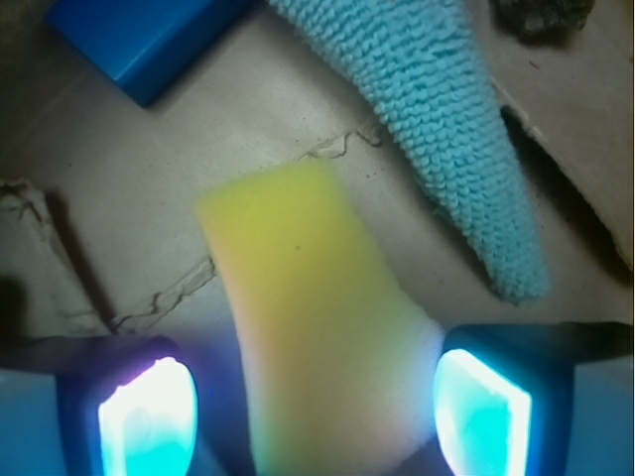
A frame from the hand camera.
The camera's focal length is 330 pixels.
How far away does the blue block @ <140, 41> sit from the point where this was shot (centimetres)?
7.3 cm
What distance is there between the teal terry cloth @ <457, 120> and the yellow wedge sponge @ <299, 307> (centimetres)?
5.5 cm
What's the depth to the surface at <420, 133> (centimetres)?
6.5 cm
Depth-wise, which is further back, the teal terry cloth @ <457, 120> or the yellow wedge sponge @ <299, 307>?
the yellow wedge sponge
Say the depth of the surface at <214, 269>. Use centimetres.
8.5 cm
